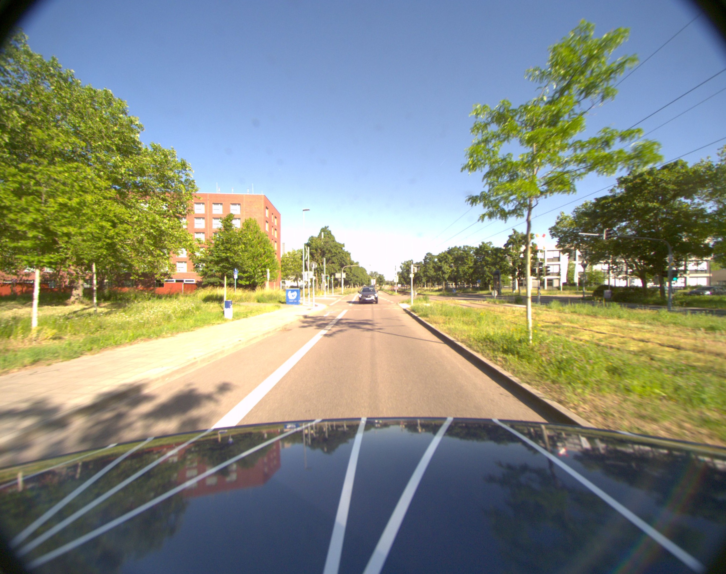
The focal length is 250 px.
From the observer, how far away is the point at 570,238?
3066 centimetres

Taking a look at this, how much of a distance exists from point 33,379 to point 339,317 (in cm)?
1119

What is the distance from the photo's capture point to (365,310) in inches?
726

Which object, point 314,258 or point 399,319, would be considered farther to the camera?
point 314,258

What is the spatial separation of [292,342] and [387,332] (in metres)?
3.20

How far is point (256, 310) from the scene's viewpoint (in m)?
16.8

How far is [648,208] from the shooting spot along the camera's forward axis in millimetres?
21843

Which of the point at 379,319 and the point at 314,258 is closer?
the point at 379,319

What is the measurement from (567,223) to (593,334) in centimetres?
3078

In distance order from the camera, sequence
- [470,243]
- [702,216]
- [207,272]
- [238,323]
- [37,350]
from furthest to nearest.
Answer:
[470,243] > [207,272] > [702,216] > [238,323] > [37,350]

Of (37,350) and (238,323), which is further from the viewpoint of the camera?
(238,323)

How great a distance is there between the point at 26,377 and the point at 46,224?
4092 millimetres

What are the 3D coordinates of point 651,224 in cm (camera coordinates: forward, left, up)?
(2301, -2590, 590)

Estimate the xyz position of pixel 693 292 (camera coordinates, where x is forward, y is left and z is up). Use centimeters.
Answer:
(3114, -4022, -32)

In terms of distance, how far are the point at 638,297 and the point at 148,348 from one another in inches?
1454

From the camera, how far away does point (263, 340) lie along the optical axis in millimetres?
8660

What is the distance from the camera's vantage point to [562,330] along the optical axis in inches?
333

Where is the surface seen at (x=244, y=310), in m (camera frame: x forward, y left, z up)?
(15.99, 7.49, -1.30)

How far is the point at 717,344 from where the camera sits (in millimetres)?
5902

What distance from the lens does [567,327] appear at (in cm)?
880

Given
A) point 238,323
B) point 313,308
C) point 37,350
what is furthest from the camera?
point 313,308

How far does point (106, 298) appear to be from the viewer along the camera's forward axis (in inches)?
909

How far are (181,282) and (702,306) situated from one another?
6713cm
